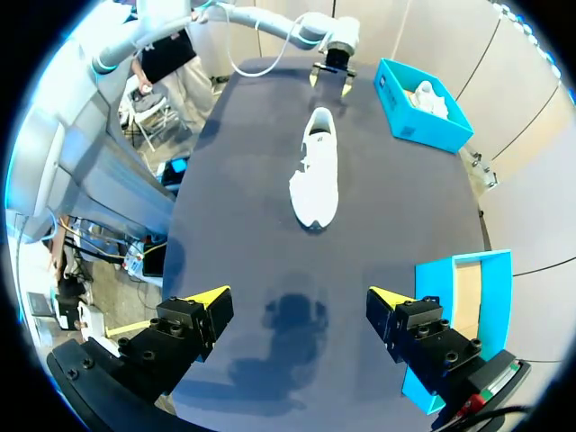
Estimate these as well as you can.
<question>How far from the point at (x=387, y=80) is the point at (x=409, y=271)?
1: 43.0 centimetres
2: 64.8 centimetres</question>
<answer>2</answer>
<question>Give me the depth of the point at (x=446, y=170).
1: 49.4 centimetres
2: 33.1 centimetres</question>
<answer>1</answer>
<question>depth check: the point at (x=409, y=271) beyond the point at (x=244, y=73)?
1: No
2: Yes</question>
<answer>1</answer>
<question>What's the distance to the point at (x=420, y=303) from the camera position?
1: 10.9 centimetres
2: 7.2 centimetres
3: 4.7 centimetres
4: 3.1 centimetres</question>
<answer>2</answer>
<question>Guess how far the point at (x=406, y=165) is from the lens.
1: 26.2 centimetres
2: 49.3 centimetres</question>
<answer>2</answer>
